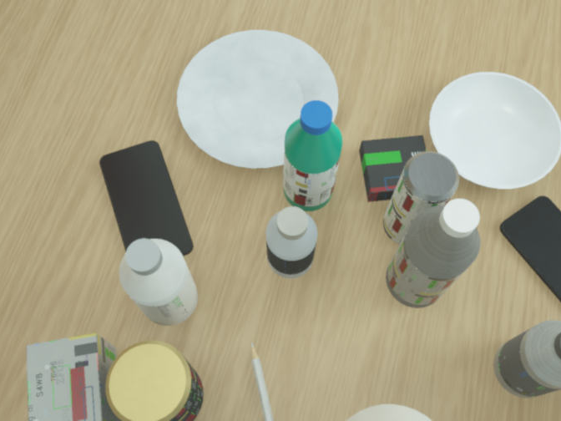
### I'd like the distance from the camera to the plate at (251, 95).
78 cm

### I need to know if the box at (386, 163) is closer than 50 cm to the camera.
no

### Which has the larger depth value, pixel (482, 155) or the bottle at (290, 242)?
pixel (482, 155)

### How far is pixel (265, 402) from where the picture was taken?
64 cm

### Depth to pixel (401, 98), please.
79 cm

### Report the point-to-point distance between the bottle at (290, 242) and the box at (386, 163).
17 cm

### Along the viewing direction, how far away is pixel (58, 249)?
71 cm

